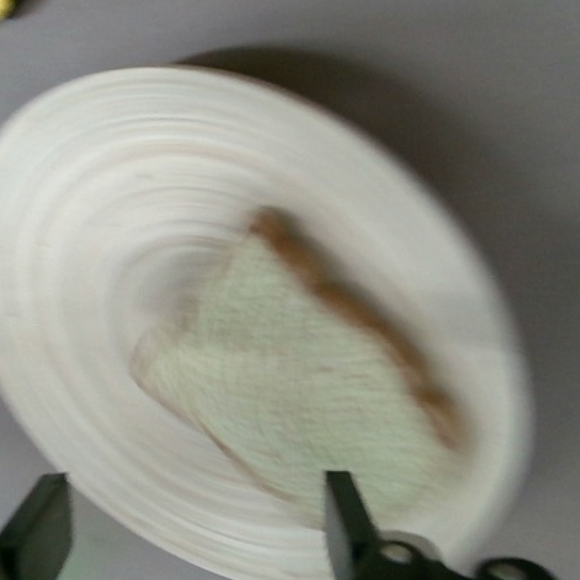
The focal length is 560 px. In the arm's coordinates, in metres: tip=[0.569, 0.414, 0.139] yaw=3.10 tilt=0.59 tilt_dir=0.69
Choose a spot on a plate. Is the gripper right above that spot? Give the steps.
Plate: at (115, 189)
Spot straight below the gripper: (315, 317)
Gap right in the picture ≈ -0.107 m
Gap up in the picture ≈ 0.042 m
Picture right, in the arm's axes = (cos(yaw), sin(yaw)) = (cos(3.10), sin(3.10)) = (-0.999, 0.042)
Picture up, in the arm's axes = (-sin(yaw), cos(yaw)) = (-0.042, -0.999)
Move = gap right * picture right + gap up * picture up = -0.107 * (-0.999, 0.042) + 0.042 * (-0.042, -0.999) = (0.105, -0.046) m
New position = tip + move = (0.569, 0.414) + (0.105, -0.046) = (0.674, 0.368) m
Distance to move = sqrt(0.105^2 + (-0.046)^2) = 0.115 m
Lined up (within 0.02 m)? 0.115 >= 0.02, so no
